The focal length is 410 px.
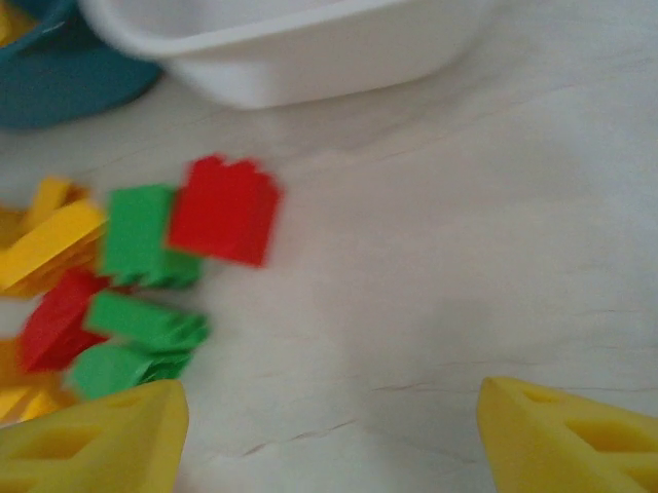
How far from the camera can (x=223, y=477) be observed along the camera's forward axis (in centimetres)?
17.3

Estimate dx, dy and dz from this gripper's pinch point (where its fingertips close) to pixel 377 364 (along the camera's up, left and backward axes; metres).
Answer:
(-0.012, -0.020, -0.070)

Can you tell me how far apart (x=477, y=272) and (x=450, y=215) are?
26 millimetres

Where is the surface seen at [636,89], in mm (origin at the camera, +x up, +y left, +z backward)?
(61, -120, -153)

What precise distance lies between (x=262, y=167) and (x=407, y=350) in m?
0.11

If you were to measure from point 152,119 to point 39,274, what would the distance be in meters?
0.10

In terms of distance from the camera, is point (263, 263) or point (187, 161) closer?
point (263, 263)

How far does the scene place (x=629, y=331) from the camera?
0.14m

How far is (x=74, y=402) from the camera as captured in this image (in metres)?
0.18

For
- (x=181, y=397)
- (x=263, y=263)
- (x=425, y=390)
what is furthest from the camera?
(x=263, y=263)

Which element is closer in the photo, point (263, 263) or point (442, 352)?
point (442, 352)

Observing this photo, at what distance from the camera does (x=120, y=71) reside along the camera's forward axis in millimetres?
198

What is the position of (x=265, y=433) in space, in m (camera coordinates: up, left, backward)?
(-0.079, 0.025, -0.171)

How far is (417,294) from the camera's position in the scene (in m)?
0.16

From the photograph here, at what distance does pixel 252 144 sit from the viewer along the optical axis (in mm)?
199

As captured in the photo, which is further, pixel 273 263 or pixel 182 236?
pixel 273 263

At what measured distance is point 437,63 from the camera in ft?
0.54

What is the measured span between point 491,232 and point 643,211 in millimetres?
52

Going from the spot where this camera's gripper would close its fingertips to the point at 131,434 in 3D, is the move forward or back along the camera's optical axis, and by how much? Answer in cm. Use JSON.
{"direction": "back", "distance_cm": 2.4}

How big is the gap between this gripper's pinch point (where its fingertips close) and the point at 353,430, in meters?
0.08

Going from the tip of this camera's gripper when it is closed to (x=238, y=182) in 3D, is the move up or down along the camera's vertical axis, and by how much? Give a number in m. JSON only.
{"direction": "up", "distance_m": 0.061}

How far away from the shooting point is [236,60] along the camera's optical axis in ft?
0.47

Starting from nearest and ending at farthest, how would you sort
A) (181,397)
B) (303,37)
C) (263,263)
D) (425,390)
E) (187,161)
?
(181,397), (303,37), (425,390), (263,263), (187,161)

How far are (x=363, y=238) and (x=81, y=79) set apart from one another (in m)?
0.15

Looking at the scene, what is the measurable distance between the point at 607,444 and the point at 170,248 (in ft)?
0.51

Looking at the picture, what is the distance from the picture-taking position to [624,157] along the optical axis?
0.15 m

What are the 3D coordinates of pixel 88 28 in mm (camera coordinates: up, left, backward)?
(94, 100, -170)
